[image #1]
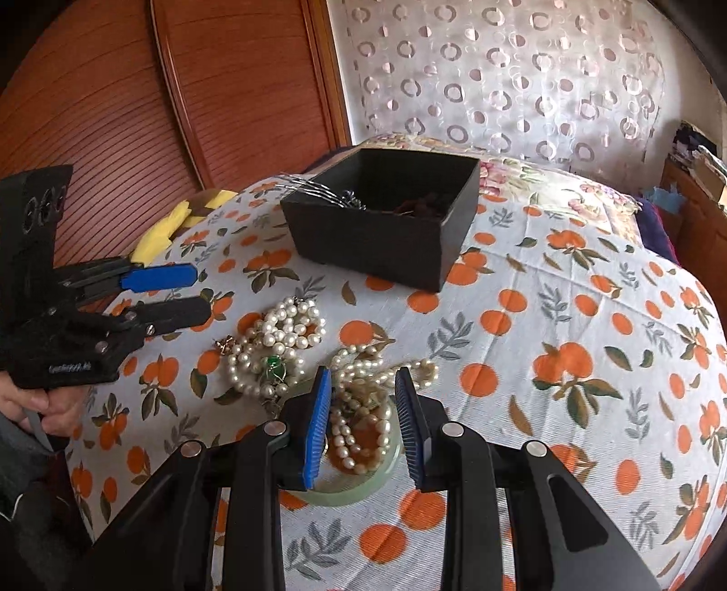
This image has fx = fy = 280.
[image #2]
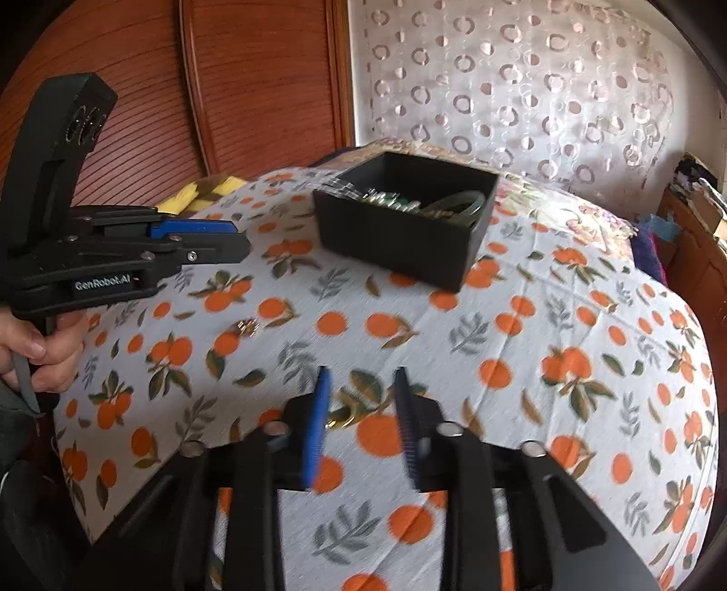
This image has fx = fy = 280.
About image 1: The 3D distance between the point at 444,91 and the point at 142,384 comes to 217 centimetres.
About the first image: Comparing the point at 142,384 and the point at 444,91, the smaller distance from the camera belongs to the point at 142,384.
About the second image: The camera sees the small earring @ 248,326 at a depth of 19 centimetres.
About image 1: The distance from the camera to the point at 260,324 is 18 centimetres.
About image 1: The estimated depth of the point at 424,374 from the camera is 15 centimetres.
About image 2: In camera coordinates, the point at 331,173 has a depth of 38 centimetres.
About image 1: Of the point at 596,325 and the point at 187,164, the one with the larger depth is the point at 187,164.
